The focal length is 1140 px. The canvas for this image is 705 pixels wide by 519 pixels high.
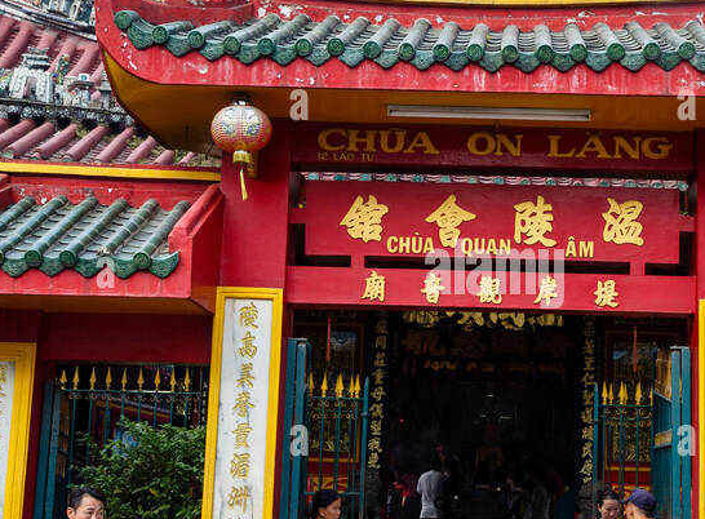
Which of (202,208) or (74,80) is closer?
(202,208)

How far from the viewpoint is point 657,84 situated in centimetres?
693

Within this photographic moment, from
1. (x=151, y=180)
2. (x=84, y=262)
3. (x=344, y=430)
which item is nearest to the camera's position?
(x=84, y=262)

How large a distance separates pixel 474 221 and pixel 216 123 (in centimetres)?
177

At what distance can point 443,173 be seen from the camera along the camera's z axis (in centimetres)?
782

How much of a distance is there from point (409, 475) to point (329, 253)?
1149 cm

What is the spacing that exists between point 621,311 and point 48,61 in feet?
33.5

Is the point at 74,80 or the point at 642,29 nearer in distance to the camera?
the point at 642,29

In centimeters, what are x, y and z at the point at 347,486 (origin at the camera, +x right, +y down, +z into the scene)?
(-5, 268, 1352)

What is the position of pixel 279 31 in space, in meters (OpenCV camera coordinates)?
(-0.46, -1.48, 7.72)

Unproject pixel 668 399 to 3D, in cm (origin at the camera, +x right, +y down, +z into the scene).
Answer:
(214, 95, 755)

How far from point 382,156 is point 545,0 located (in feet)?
5.91

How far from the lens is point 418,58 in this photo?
7.05 metres

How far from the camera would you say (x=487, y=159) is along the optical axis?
7.70 metres

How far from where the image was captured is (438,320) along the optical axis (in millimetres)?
16123

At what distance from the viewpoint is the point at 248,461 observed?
24.3 feet

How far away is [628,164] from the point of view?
7.61 meters

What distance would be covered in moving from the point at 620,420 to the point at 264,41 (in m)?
6.55

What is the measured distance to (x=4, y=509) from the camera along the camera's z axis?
7580 mm

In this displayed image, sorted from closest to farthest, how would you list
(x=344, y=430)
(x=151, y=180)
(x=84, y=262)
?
1. (x=84, y=262)
2. (x=151, y=180)
3. (x=344, y=430)

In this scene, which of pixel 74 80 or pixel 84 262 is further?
pixel 74 80

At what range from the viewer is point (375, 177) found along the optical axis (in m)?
7.85

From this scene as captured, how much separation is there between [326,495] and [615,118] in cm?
339
